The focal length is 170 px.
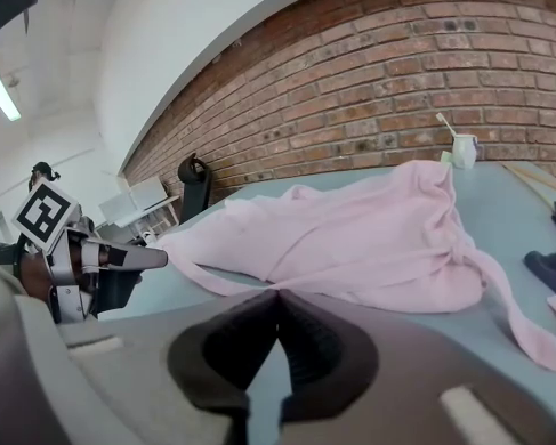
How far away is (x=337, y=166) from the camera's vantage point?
2.080ft

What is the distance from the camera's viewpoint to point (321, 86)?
1.637ft

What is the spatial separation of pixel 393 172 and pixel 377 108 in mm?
386

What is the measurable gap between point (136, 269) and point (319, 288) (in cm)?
21.0

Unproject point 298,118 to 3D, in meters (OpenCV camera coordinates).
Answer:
(0.083, -0.415, 0.609)

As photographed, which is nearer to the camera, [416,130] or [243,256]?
[243,256]

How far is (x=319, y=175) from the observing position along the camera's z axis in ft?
2.235

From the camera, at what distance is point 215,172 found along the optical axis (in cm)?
105.5

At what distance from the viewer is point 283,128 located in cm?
66.6

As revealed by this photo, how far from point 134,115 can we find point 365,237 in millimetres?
1896

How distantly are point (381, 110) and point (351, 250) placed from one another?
0.523 meters

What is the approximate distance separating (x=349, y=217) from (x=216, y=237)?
0.289m

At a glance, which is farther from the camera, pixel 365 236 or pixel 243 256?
pixel 243 256

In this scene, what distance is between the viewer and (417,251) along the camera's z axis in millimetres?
170

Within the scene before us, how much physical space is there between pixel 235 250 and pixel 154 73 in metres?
1.247

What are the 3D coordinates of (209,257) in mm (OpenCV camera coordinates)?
(-134, 70, 327)

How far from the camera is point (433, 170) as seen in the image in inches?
8.19

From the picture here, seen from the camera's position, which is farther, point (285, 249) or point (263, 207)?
point (263, 207)

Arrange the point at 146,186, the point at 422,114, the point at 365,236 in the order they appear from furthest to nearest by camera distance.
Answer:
the point at 146,186 > the point at 422,114 > the point at 365,236

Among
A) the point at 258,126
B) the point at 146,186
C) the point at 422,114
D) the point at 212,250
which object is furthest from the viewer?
the point at 146,186

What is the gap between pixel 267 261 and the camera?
0.871 ft

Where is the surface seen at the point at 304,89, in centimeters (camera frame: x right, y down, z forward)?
(10.0, -49.8, 53.4)

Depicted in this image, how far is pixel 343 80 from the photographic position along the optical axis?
17.82 inches
